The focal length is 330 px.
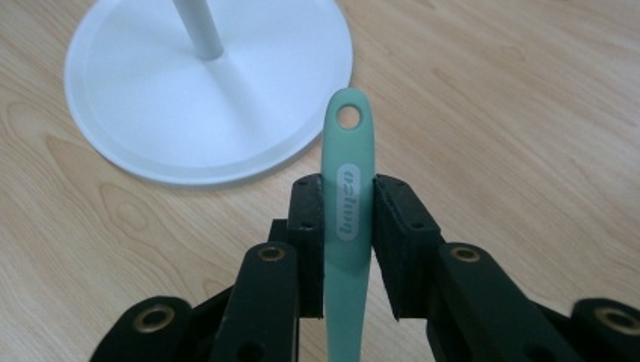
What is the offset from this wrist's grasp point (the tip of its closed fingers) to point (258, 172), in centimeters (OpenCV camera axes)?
(-4.7, -1.4, 9.8)

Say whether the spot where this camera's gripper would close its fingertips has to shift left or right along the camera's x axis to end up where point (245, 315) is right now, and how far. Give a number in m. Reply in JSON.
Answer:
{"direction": "left", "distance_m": 0.021}

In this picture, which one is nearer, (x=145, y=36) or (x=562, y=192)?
(x=562, y=192)

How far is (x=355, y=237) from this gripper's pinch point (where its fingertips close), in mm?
11

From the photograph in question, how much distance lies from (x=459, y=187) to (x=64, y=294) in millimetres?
255

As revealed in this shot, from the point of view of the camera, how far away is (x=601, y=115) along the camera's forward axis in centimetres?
24.0

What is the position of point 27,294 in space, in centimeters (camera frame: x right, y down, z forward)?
(-17.2, 6.7, 19.2)

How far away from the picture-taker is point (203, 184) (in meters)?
0.207

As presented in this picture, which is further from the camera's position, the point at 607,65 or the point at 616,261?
the point at 607,65

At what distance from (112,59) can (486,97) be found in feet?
0.901

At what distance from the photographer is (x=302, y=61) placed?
9.30 inches

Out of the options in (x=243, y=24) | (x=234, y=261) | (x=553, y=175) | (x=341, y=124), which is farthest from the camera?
(x=243, y=24)

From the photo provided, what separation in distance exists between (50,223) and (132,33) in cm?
14.5

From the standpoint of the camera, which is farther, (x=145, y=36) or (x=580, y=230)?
(x=145, y=36)

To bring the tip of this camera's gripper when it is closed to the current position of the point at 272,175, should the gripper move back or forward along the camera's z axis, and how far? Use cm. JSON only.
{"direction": "forward", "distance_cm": 10.7}

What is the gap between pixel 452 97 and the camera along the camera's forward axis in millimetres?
242

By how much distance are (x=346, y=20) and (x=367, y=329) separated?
0.749 feet

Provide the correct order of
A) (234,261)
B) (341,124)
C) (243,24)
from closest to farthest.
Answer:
1. (341,124)
2. (234,261)
3. (243,24)

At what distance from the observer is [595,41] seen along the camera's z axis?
0.262 metres

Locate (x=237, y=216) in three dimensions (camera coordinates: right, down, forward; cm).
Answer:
(-5.2, 2.2, 21.0)

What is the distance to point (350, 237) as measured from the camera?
108mm

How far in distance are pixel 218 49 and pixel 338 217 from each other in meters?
0.182

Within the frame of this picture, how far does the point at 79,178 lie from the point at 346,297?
200 millimetres

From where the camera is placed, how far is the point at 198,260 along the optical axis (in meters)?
0.201

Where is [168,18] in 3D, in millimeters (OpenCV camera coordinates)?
(-114, -124, 246)

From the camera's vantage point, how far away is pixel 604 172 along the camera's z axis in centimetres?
22.5

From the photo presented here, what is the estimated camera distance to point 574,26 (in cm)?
26.7
